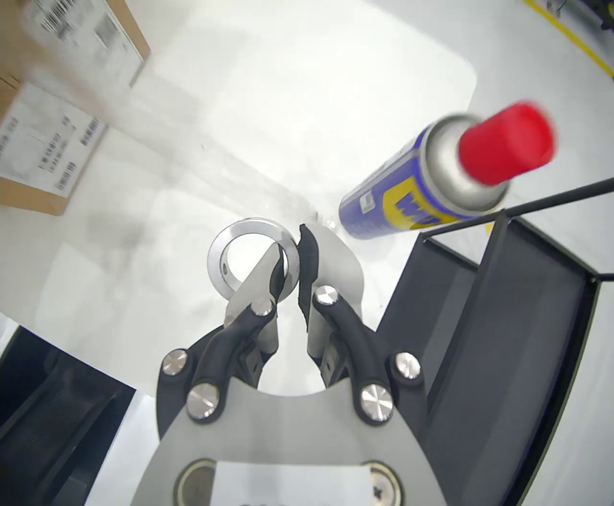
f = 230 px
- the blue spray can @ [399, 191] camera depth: 15.4 cm
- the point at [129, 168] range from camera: 26.4 cm
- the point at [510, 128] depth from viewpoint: 9.5 cm
